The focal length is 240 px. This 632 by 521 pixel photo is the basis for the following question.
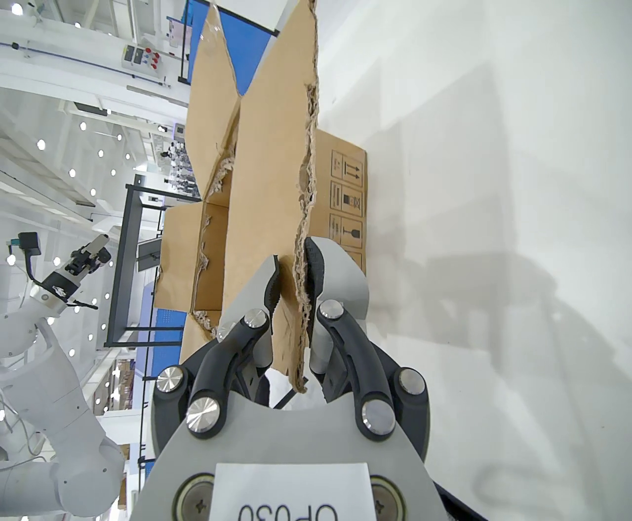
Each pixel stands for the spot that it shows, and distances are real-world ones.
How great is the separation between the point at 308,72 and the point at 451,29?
0.185 meters

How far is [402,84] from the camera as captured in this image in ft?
0.788

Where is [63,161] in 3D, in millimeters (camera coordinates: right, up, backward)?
(-4560, 1936, -4437)

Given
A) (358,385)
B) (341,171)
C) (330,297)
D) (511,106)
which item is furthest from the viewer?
(341,171)

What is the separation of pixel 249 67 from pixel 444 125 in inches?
156.30

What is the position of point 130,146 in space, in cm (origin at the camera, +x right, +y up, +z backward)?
(-361.5, 244.8, -502.6)

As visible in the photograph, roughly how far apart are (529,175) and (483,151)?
1.54 inches

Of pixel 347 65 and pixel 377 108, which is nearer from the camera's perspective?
pixel 377 108

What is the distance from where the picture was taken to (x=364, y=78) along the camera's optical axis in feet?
0.996

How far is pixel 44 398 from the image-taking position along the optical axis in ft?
1.242

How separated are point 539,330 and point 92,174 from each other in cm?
675.5

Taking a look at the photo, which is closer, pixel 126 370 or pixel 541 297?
pixel 541 297

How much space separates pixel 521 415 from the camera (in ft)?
0.412

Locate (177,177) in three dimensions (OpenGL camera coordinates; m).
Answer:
(-2.471, 1.660, -4.824)

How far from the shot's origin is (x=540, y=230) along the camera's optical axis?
12.7 centimetres

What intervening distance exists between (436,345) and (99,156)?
6741mm

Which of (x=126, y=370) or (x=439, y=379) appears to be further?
(x=126, y=370)

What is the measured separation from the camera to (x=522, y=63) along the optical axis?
137 millimetres

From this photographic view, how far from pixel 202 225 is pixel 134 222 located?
3.591 feet

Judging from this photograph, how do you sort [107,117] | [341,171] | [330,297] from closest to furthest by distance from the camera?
1. [330,297]
2. [341,171]
3. [107,117]

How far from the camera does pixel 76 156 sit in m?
4.570

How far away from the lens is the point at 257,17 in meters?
2.443

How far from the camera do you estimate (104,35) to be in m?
2.969
